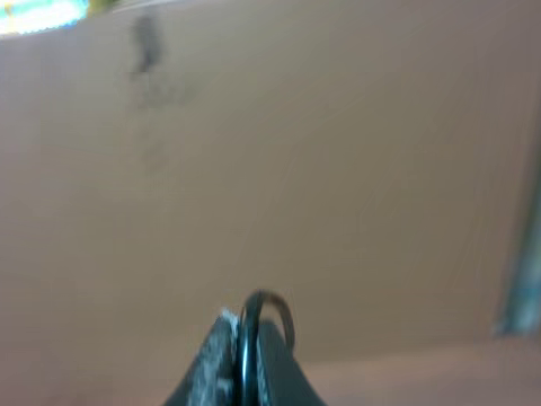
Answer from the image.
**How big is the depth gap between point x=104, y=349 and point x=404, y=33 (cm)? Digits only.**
24.8

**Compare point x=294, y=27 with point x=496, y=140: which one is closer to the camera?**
point x=294, y=27

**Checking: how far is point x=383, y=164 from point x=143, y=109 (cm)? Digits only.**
39.6

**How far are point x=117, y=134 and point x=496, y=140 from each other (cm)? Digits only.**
61.0

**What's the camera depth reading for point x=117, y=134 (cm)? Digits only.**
57.1

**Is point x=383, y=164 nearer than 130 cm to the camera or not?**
yes

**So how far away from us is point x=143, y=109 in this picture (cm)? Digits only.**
55.6

